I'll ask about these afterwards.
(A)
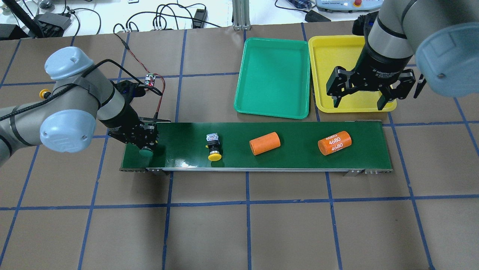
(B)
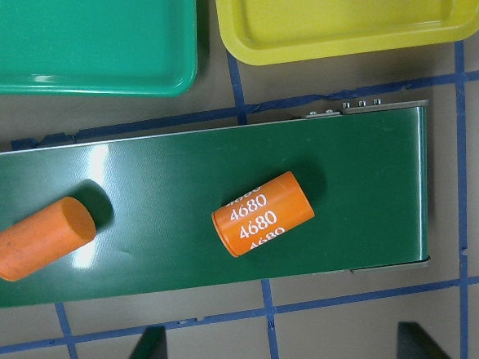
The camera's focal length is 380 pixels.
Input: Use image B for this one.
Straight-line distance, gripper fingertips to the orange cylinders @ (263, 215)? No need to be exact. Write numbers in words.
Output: One hundred seventy-four millimetres
